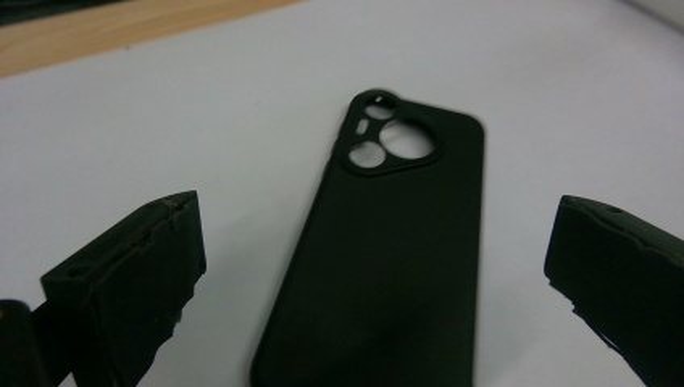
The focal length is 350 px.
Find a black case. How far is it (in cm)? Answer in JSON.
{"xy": [387, 249], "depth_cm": 14.8}
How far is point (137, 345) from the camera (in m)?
0.066
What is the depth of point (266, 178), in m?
0.176
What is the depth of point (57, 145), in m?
0.178
